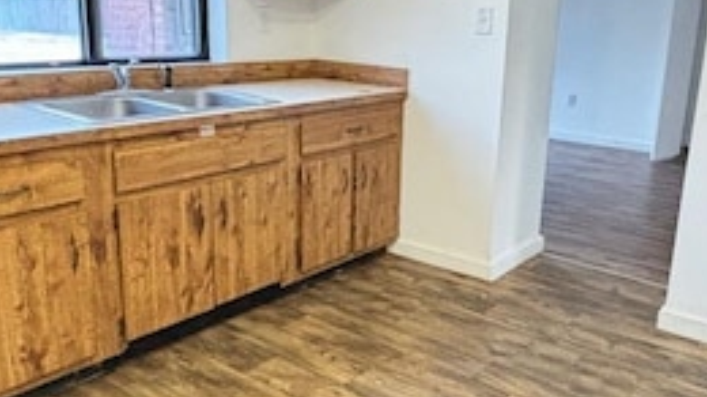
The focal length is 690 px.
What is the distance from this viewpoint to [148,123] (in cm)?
238

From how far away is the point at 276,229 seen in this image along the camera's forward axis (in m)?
2.96

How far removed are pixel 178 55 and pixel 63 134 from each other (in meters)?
1.28

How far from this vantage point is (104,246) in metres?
2.36

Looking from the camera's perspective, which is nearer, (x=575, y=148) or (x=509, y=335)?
(x=509, y=335)

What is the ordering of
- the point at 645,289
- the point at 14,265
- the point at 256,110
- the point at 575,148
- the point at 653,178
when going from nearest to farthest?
the point at 14,265 < the point at 256,110 < the point at 645,289 < the point at 653,178 < the point at 575,148

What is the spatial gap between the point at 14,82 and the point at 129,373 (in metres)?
1.12

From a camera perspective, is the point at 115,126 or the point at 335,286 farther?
the point at 335,286

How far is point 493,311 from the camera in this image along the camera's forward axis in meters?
3.01

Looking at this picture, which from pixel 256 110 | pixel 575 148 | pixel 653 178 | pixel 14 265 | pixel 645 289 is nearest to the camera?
pixel 14 265

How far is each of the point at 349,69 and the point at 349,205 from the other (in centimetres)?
79

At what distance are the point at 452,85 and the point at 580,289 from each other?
45.4 inches

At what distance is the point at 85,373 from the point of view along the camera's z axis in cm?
249

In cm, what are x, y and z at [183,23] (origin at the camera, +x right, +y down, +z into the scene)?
(-78, -82, 334)

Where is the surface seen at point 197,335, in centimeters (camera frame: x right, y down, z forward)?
(-60, 54, 281)

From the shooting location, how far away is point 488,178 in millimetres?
3253

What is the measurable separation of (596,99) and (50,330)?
5.62 metres

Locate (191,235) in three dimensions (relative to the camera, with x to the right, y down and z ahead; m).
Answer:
(-0.58, 0.13, 2.63)

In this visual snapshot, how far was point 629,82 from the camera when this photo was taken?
20.7 feet

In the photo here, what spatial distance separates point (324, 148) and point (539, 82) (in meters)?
1.15

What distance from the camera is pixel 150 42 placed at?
10.6ft

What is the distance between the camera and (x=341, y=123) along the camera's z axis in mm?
3140

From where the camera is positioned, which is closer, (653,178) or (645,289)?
(645,289)
